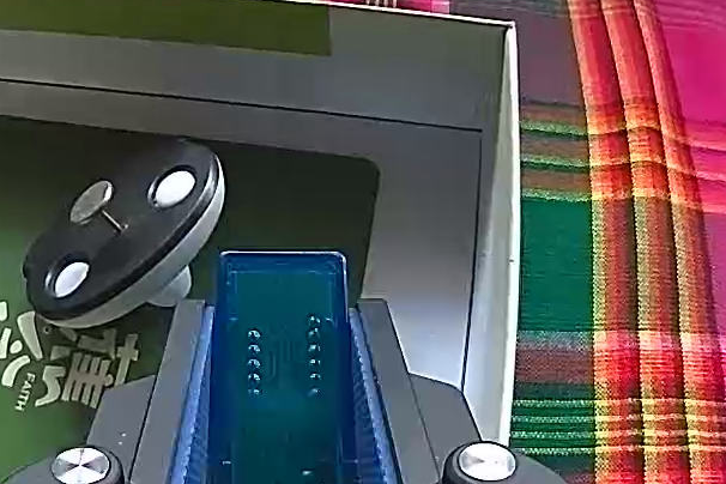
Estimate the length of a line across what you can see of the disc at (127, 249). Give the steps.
Actual size ≈ 4.4 cm
Edge pixels: (52, 325), (217, 159)
Apparent size = √((217 − 52)² + (325 − 159)²) = 234 px
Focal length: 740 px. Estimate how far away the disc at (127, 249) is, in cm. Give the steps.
Depth = focal length × actual size ÷ apparent size = 740 × 4.4 ÷ 234 = 13.9 cm
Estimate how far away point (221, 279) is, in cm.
12.0
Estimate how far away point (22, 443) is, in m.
0.131
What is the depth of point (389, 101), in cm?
16.3
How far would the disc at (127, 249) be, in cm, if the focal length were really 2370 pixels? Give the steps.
Depth = focal length × actual size ÷ apparent size = 2370 × 4.4 ÷ 234 = 44.6 cm
